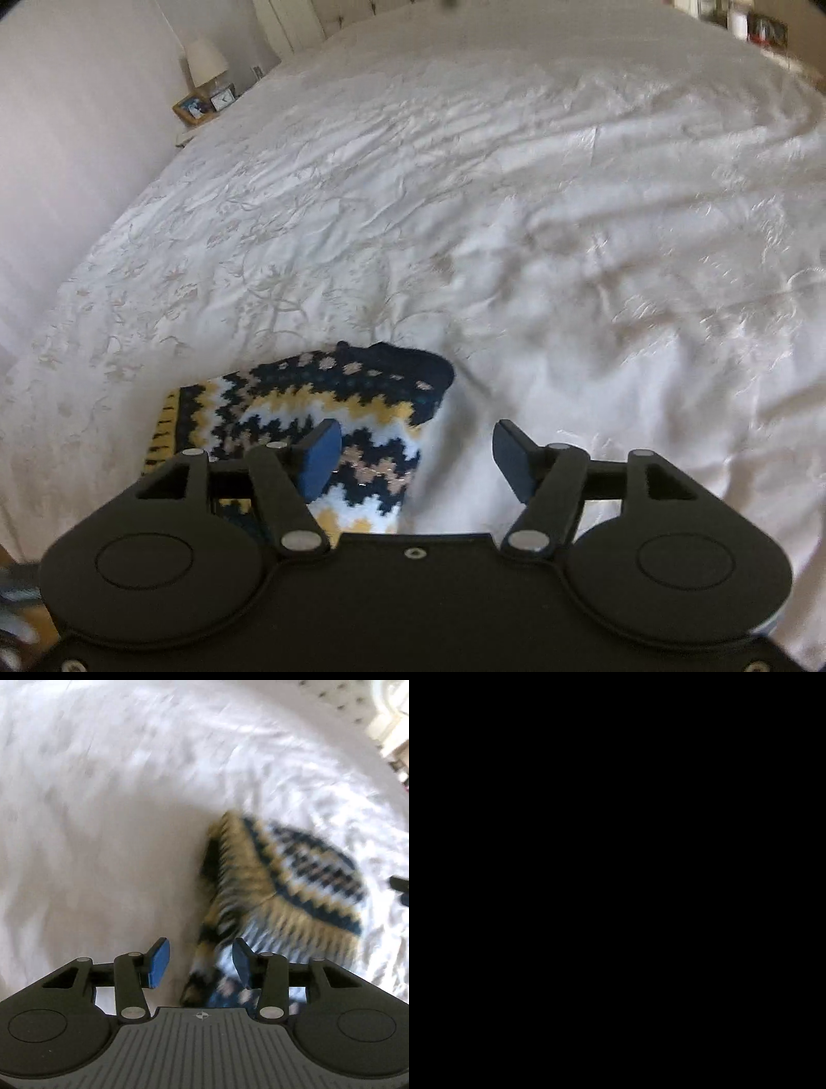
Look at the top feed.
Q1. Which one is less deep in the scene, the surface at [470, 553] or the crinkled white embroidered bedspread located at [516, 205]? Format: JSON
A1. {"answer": "surface at [470, 553]"}

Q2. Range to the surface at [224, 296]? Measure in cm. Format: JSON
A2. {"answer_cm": 39.5}

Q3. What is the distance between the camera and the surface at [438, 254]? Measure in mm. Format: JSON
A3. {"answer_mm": 335}

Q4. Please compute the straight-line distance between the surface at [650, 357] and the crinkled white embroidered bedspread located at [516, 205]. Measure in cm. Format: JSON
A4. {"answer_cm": 19.3}

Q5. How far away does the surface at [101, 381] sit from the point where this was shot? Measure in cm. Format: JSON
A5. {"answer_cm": 37.9}

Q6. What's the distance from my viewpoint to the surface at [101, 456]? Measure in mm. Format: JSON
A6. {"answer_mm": 310}

